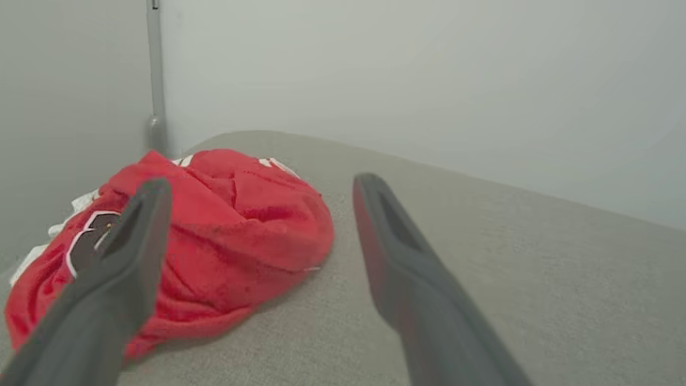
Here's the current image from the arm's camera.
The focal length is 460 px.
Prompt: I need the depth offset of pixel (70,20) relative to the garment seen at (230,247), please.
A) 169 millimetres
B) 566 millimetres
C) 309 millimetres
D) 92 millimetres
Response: C

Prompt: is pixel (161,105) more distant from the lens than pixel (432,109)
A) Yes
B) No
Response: A

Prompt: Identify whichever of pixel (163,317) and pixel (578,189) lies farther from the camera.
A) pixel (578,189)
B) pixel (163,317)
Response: A

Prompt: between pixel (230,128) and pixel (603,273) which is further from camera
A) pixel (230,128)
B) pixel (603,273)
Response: A

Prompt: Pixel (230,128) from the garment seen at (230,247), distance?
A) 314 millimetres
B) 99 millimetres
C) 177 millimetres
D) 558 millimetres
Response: D

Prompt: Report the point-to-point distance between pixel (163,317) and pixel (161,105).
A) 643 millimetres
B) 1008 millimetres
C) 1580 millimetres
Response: A

